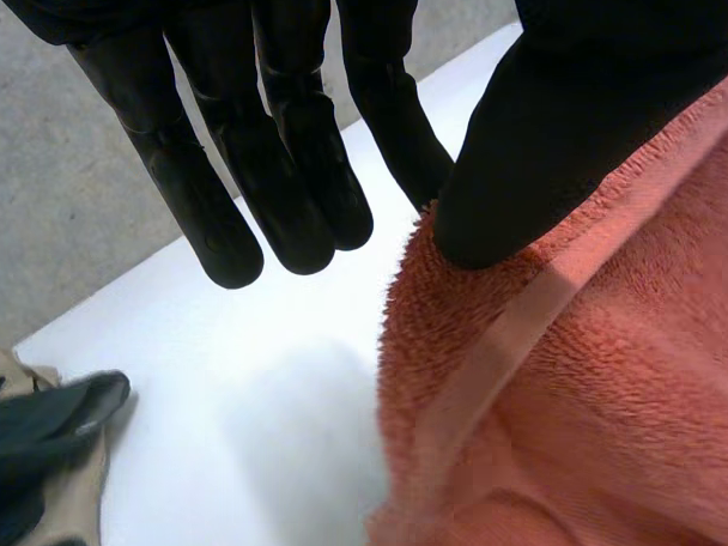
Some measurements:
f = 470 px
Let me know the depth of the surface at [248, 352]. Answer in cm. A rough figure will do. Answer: The camera is 36 cm from the surface at [248, 352].
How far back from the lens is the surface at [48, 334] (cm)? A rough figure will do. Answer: The surface at [48, 334] sits about 59 cm away.
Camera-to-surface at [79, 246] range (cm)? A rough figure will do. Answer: I'd estimate 63 cm.
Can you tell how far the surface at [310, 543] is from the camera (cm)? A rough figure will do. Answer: It's about 22 cm away.
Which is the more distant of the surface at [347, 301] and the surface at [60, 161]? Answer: The surface at [60, 161] is more distant.
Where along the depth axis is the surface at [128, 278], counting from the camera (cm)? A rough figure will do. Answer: Close to 63 cm.
